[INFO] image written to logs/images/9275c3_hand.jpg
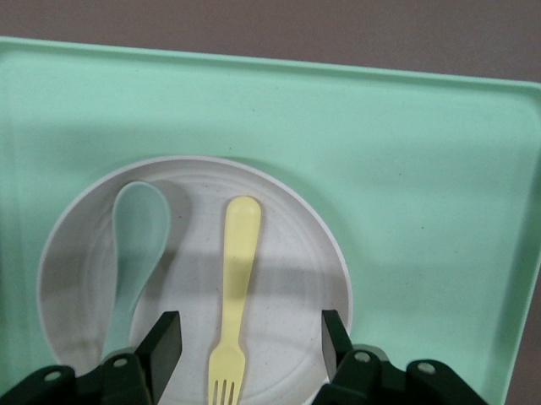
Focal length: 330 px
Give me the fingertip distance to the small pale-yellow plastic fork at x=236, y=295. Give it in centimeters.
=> 5.7
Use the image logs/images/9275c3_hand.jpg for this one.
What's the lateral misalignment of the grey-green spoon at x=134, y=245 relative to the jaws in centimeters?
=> 7.5 left
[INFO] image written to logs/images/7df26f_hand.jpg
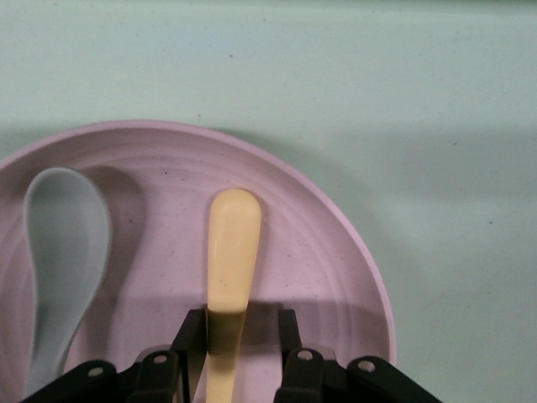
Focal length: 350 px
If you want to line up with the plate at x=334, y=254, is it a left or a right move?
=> right
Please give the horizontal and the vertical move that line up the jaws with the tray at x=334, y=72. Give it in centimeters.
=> 4.0 right; 11.5 up
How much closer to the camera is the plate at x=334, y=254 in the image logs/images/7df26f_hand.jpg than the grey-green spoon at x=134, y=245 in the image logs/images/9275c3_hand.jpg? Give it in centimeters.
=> 5.5
